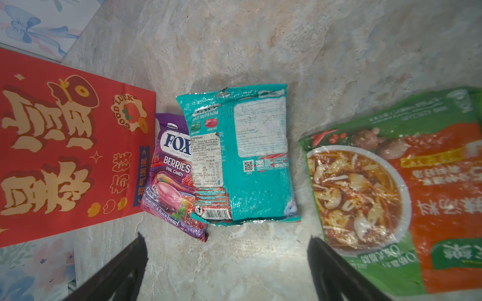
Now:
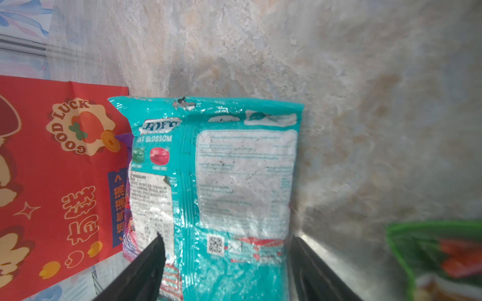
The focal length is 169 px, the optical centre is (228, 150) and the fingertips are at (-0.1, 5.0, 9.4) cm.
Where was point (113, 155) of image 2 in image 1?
[143, 135]
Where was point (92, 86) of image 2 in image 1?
[135, 87]
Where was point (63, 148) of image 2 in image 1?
[118, 122]
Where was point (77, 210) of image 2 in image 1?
[119, 167]
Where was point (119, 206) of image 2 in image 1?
[142, 173]
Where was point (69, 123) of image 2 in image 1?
[122, 108]
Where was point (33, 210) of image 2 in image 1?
[98, 157]
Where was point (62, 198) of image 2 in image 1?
[114, 154]
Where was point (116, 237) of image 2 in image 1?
[136, 198]
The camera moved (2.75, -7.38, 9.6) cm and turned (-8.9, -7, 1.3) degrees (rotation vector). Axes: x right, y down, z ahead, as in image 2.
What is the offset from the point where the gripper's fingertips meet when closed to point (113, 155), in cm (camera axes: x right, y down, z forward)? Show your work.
Match in image 1: (143, 135)
Lens distortion: small
Without the rotation = (143, 135) rotated by (8.9, 7, -1.3) degrees = (165, 111)
Disparity in x = 165 − 113 = 52 px
Pixels from centre = 165 − 228 = -63 px
Depth = (focal length × move right − pixels from centre × move ahead) / disparity = (169 × 2.75 − (-63) × 9.6) / 52 = (464.75 − (-604.8)) / 52 = 1069.55 / 52 = 20.6 cm
Right of the camera ≈ -13.9 cm
Down from the camera ≈ 0.5 cm
From the fingertips = (right, down, depth) − fingertips = (-13.9, 0.5, 20.6) − (-0.1, 5.0, 9.4) = (-13.8, -4.5, 11.2) cm
Between the fingers? no
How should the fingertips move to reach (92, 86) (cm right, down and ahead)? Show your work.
Match in image 1: (135, 87)
Lens distortion: small
Without the rotation = (135, 87) rotated by (8.9, 7, -1.3) degrees = (153, 62)
Disparity in x = 153 − 92 = 61 px
Pixels from centre = 153 − 228 = -75 px
Depth = (focal length × move right − pixels from centre × move ahead) / disparity = (169 × 2.75 − (-75) × 9.6) / 61 = (464.75 − (-720)) / 61 = 1184.75 / 61 = 19.4 cm
Right of the camera ≈ -15.6 cm
Down from the camera ≈ -6.9 cm
From the fingertips = (right, down, depth) − fingertips = (-15.6, -6.9, 19.4) − (-0.1, 5.0, 9.4) = (-15.5, -11.9, 10.0) cm
Between the fingers? no
